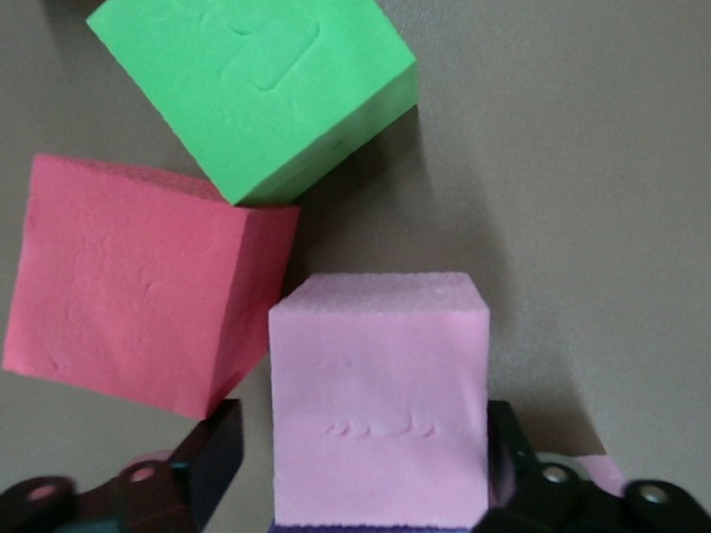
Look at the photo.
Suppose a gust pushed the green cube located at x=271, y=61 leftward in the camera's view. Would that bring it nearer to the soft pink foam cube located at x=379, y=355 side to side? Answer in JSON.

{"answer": "no"}

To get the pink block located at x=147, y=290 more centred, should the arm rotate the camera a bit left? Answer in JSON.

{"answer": "yes"}

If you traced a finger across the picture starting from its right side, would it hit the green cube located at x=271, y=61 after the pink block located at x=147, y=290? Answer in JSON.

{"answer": "no"}

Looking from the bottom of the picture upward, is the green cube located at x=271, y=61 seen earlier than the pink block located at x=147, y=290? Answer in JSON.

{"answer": "no"}

